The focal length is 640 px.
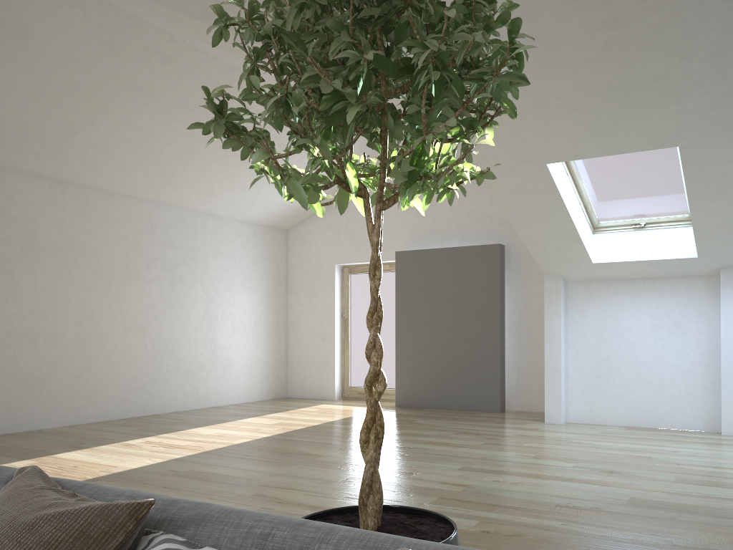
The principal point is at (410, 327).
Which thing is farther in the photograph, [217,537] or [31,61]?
[31,61]

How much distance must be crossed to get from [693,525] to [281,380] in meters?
7.92

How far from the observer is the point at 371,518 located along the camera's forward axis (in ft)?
4.99

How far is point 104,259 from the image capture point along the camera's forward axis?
300 inches

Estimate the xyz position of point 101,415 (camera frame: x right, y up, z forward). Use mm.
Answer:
(-3685, -1039, 7571)

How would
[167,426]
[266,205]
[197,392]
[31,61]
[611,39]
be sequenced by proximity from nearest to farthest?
[611,39] < [31,61] < [167,426] < [197,392] < [266,205]

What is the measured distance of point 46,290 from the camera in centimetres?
700

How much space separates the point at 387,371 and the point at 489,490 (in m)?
5.78

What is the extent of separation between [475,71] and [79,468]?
188 inches

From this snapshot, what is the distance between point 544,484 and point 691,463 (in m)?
1.49

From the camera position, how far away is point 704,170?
16.9 ft

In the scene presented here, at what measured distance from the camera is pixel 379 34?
1345 mm

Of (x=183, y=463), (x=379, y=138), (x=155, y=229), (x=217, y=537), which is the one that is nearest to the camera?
(x=217, y=537)

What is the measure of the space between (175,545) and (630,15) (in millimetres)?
4016

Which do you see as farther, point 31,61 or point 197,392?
point 197,392

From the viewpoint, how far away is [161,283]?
835cm

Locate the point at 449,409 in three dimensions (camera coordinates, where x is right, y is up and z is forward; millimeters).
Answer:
(541, -1128, 8716)

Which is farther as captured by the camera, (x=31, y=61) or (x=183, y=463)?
(x=31, y=61)

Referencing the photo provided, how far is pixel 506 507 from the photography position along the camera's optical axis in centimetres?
377

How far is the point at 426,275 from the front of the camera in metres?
8.96

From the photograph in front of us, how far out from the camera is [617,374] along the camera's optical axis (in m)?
7.18

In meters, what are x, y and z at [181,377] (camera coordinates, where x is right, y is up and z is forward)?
(-3.11, -0.67, 8.63)

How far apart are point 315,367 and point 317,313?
880 mm
